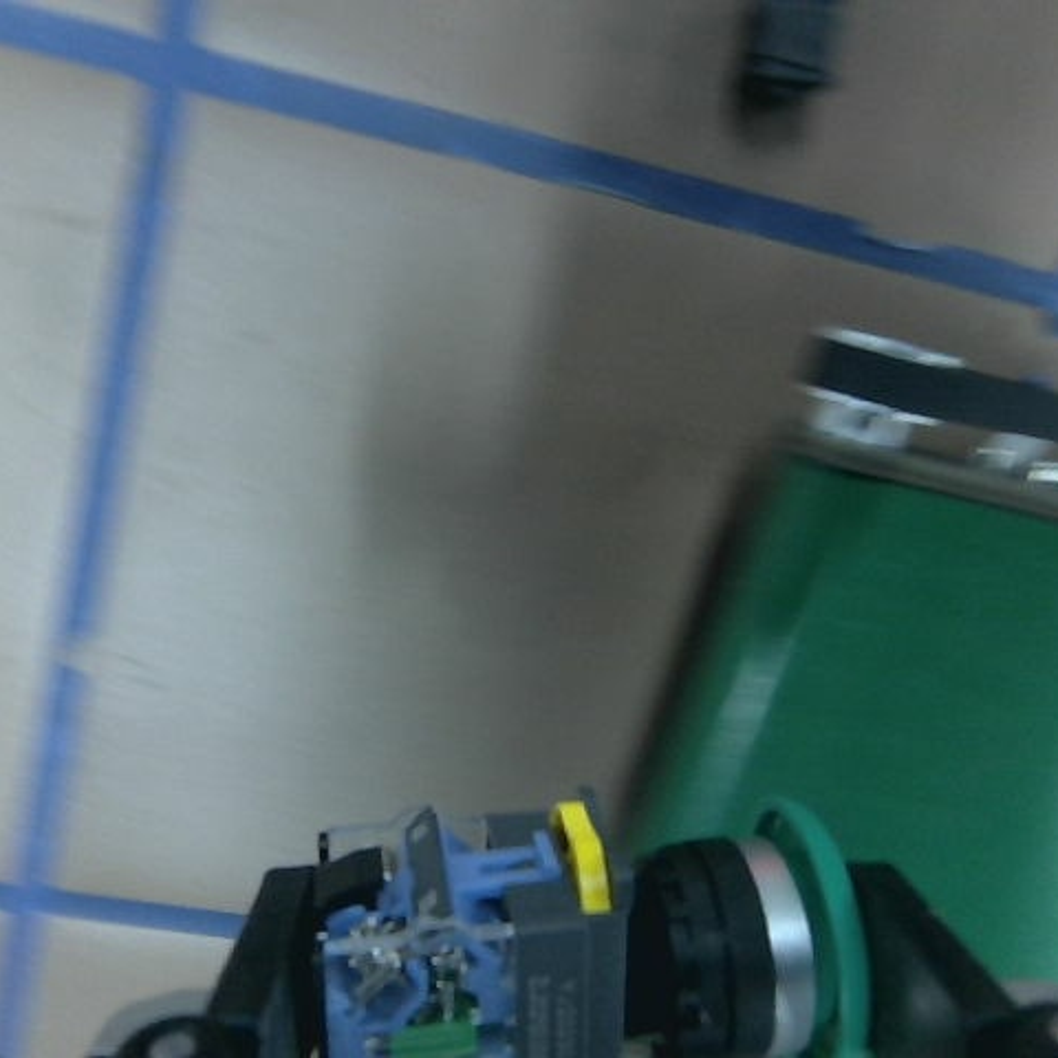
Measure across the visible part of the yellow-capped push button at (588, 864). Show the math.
True size ≈ 1.7 cm
Opposite edges: (566, 803), (605, 911)
Size in the image = √((605 - 566)² + (911 - 803)²) = 115 px
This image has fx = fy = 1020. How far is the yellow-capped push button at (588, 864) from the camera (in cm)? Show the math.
Distance = focal length · true size / size in the image = 1020 · 1.7 / 115 = 15.1 cm
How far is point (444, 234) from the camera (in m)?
0.256
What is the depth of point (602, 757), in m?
0.304
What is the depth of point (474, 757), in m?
0.304
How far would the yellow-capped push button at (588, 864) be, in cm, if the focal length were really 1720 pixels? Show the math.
Distance = focal length · true size / size in the image = 1720 · 1.7 / 115 = 25.4 cm
